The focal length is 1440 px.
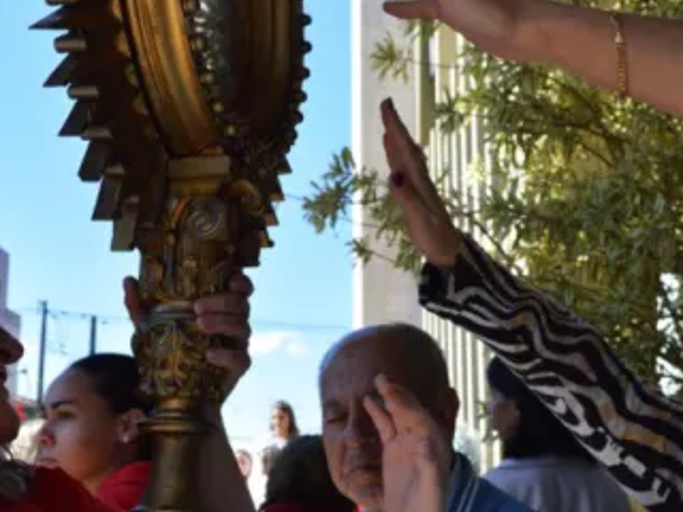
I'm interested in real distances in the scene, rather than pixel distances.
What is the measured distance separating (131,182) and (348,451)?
4.26 ft

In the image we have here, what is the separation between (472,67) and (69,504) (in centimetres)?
274

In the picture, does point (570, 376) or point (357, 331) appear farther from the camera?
point (357, 331)

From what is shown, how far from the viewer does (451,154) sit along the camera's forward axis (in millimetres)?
10414

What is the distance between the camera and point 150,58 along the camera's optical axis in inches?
67.1

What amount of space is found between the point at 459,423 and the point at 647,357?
6814mm

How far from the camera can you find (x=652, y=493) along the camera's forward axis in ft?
8.27

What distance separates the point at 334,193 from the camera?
4830mm

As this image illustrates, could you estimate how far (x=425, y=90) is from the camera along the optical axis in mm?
10727

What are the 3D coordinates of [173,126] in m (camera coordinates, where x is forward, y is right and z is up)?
(1.74, -0.20, 0.15)

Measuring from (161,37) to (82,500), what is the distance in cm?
72

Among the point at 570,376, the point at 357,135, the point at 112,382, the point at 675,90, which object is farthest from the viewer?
the point at 357,135

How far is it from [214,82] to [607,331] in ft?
8.56

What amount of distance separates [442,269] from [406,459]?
2.17ft

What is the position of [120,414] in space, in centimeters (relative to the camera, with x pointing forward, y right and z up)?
(401, -60, -44)

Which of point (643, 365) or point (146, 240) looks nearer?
point (146, 240)

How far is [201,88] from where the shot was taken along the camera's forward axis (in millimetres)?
1709

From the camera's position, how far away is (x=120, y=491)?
3319 millimetres

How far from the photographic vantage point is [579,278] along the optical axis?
14.5ft

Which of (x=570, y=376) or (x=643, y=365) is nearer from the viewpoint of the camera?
(x=570, y=376)

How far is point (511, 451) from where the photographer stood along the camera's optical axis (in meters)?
4.49

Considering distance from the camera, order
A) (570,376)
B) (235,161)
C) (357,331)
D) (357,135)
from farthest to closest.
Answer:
(357,135) > (357,331) > (570,376) > (235,161)

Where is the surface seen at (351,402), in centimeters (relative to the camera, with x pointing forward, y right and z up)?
(298, 2, -30)
